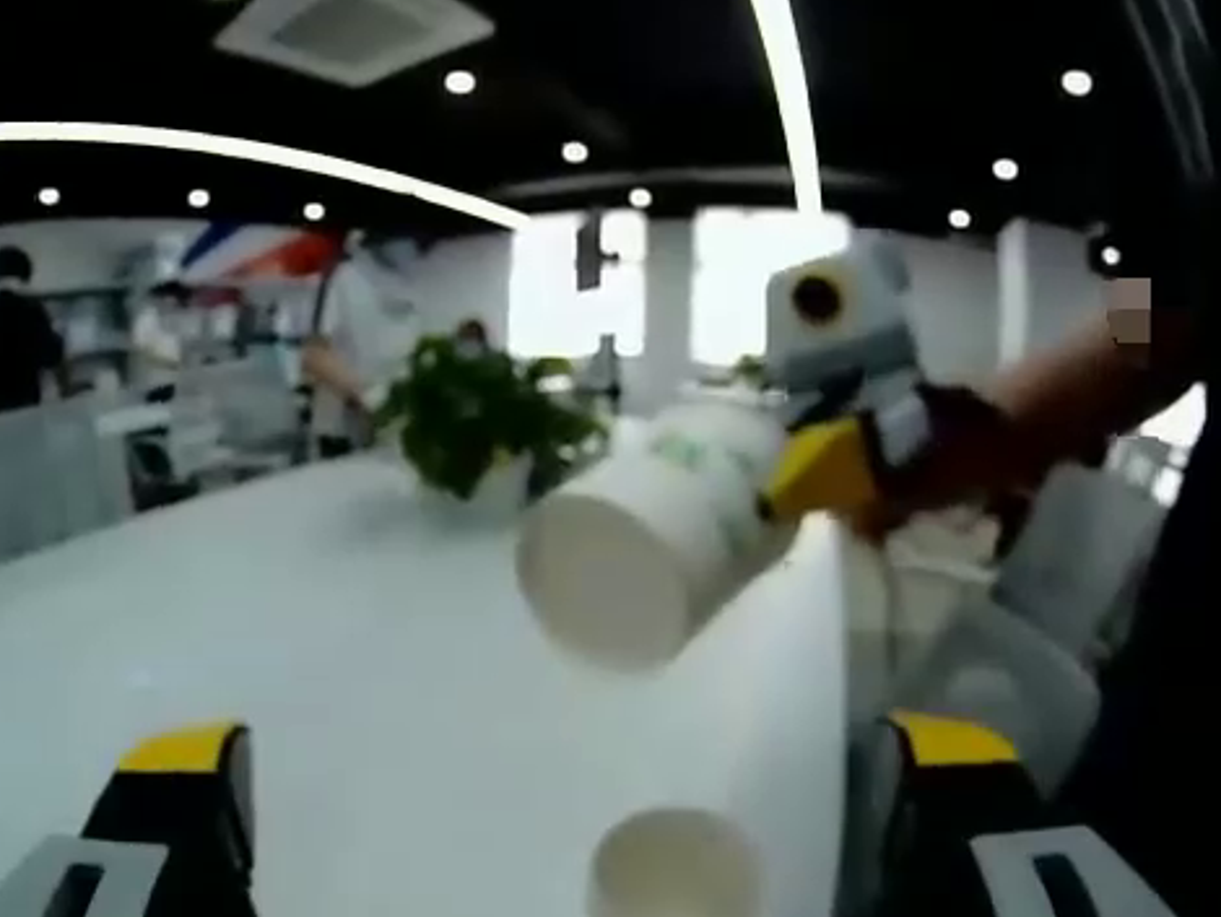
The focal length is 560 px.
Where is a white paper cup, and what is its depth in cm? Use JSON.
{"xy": [676, 874], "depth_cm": 18.4}
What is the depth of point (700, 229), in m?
4.81
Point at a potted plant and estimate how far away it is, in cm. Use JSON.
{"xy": [479, 424], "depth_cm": 82.0}
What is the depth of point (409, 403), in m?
0.85
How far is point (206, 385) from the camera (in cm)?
227.3
